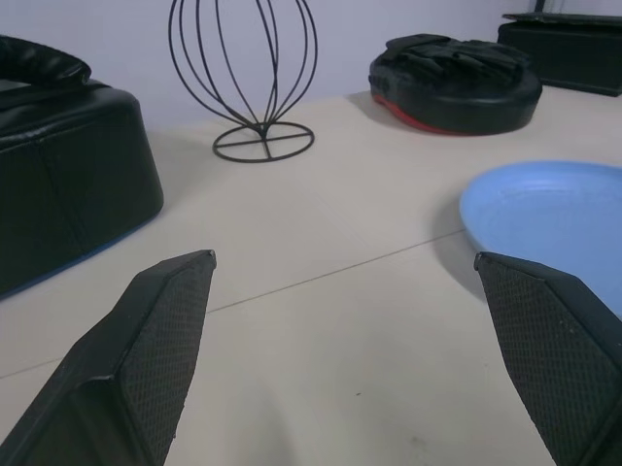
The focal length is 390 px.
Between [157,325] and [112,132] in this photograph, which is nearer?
[157,325]

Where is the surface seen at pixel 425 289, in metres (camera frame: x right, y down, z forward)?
(0.072, 0.035, 0.248)

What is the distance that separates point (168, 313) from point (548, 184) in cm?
35.1

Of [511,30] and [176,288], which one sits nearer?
[176,288]

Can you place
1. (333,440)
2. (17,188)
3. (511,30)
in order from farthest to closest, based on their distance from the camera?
(511,30) > (17,188) > (333,440)

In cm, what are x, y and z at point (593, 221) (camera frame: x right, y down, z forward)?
(21.3, -1.1, 28.9)

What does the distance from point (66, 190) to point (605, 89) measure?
2.246 ft

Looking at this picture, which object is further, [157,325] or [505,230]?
[505,230]

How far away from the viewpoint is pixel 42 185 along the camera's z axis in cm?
26.3

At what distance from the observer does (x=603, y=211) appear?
0.983 feet

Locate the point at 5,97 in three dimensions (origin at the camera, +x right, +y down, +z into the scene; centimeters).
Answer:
(-22.3, -10.1, 27.3)

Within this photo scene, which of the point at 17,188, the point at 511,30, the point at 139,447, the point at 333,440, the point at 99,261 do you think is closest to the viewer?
the point at 139,447

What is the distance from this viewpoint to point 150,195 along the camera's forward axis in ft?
1.109

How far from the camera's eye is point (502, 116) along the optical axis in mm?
446

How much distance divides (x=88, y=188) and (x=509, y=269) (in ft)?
0.982

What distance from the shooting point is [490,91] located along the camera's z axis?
0.443 metres

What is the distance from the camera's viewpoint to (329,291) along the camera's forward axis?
253mm

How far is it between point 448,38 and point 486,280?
0.556 m

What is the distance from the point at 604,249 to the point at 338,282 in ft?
0.608

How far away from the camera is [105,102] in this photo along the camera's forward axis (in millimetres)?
289

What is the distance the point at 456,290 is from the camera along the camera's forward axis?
0.245m

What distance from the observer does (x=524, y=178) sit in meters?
0.333

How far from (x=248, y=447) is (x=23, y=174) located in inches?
8.95
